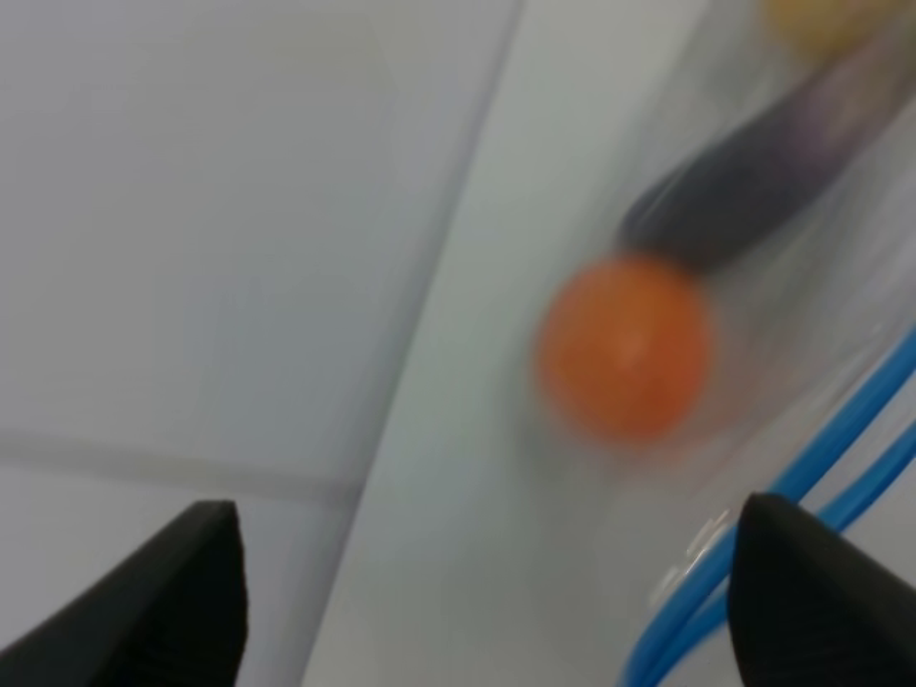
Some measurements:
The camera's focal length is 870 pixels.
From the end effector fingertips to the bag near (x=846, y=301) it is 29 cm.
